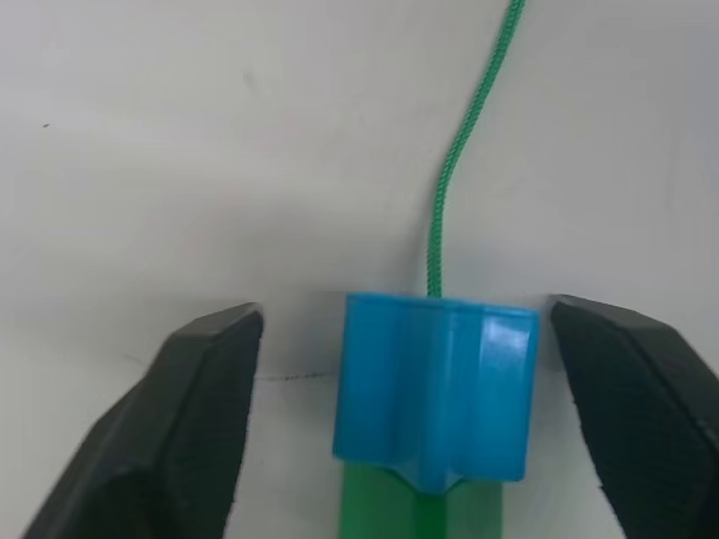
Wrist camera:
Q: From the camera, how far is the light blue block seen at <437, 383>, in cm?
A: 7.7 cm
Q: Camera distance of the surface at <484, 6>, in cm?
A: 11.1 cm
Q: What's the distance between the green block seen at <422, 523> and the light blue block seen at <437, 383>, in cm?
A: 2.5 cm
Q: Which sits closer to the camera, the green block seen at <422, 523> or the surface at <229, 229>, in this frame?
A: The green block seen at <422, 523>
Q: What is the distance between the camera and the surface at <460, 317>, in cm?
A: 7.7 cm
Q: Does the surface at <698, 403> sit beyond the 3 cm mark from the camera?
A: Yes
